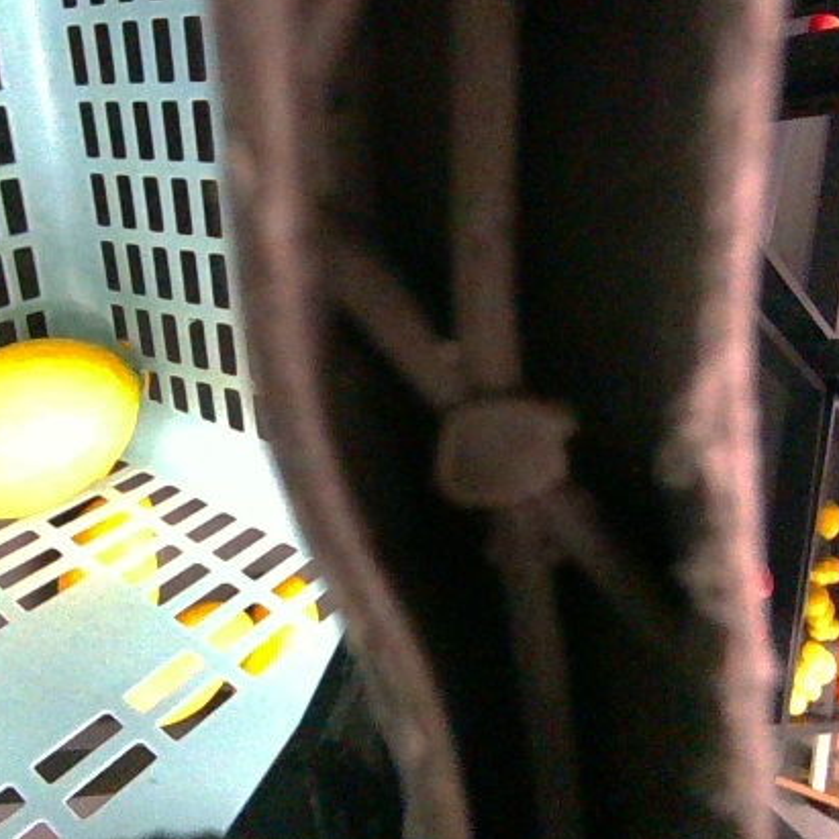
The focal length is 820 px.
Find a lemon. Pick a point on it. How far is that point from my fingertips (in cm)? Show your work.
Where the fingertips would meet: at (438, 541), depth ≈ 10.2 cm
Lemon: at (23, 427), depth ≈ 29.2 cm
Forward = object depth - fingertip depth = 29.2 - 10.2 = 19.0 cm
Right of the fingertips ≈ -13.2 cm
Down from the fingertips ≈ -0.1 cm
Straight-line distance = sqrt(forward^2 + right^2 + down^2) = sqrt(19.0^2 + (-13.2)^2 + (-0.1)^2) = 23.1 cm
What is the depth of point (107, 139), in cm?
29.6
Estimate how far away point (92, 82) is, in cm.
29.0
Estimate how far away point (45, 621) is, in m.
0.261
